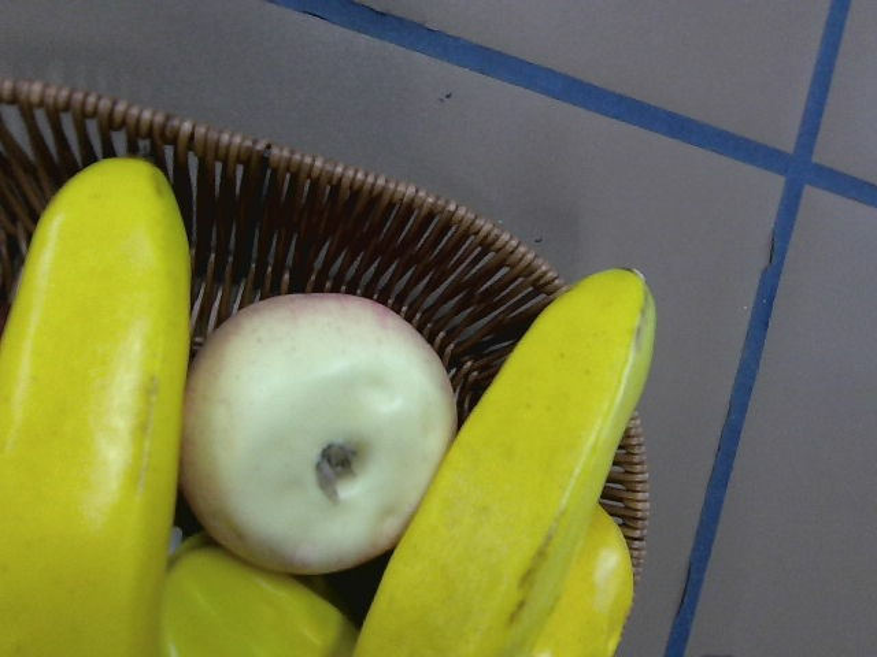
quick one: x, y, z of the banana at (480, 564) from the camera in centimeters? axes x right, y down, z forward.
0.9, 5.4, 14.4
